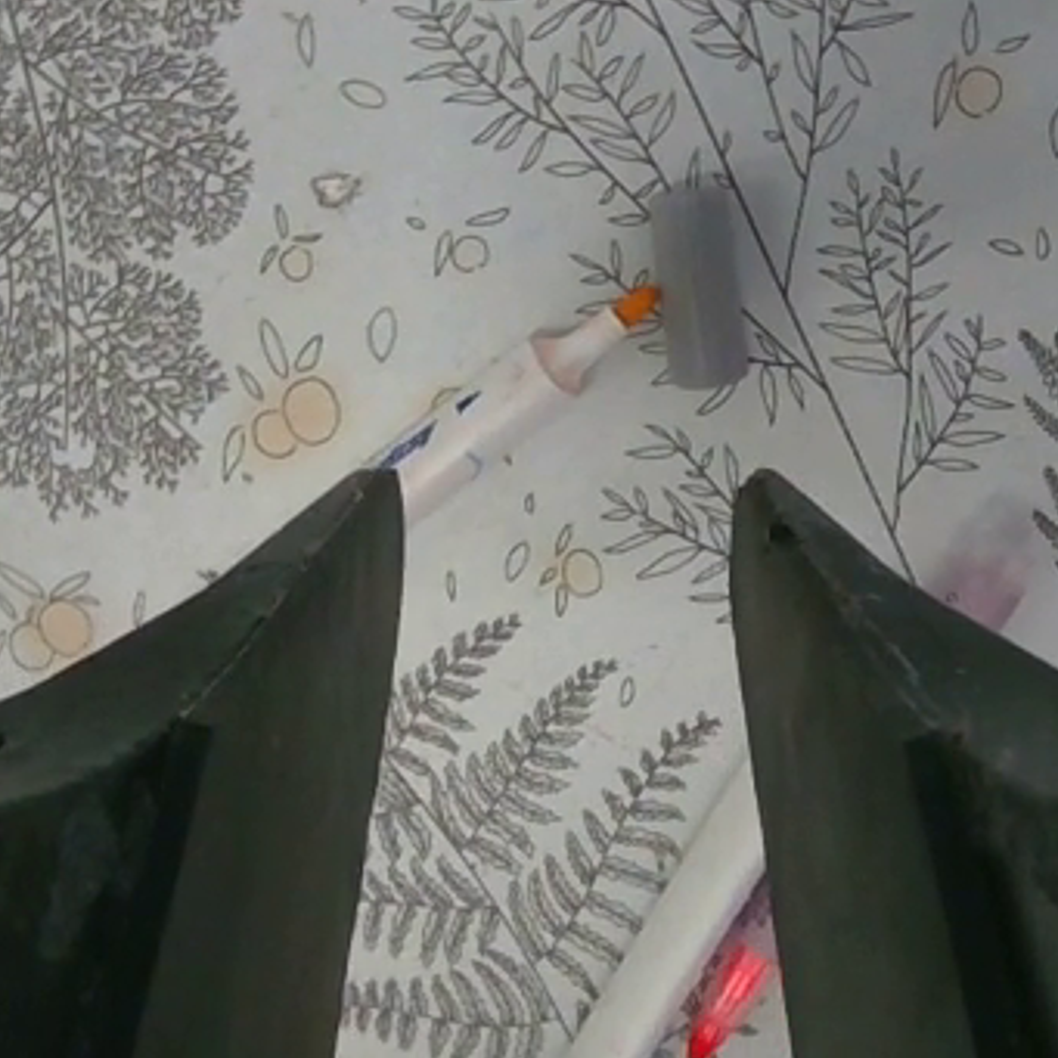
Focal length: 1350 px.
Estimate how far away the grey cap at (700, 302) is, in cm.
20.8
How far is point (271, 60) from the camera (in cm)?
21.3
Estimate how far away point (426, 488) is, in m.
0.22
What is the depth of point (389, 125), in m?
0.21
